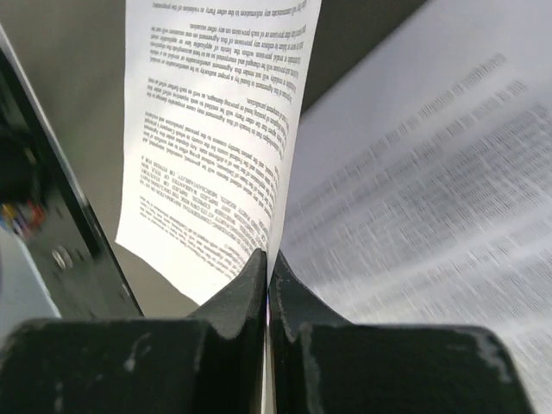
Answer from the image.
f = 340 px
front-most of the point at <457, 219>, the point at <72, 185>:
the point at <457, 219>
depth to the point at <339, 34>:
164 mm
line length the point at <434, 38> to the point at <339, 34>:
43 mm
nearer item, the point at <359, 115> vs the point at <434, 38>:
the point at <434, 38>
straight-line distance the point at <359, 115> to the point at <72, 185>:
248 mm
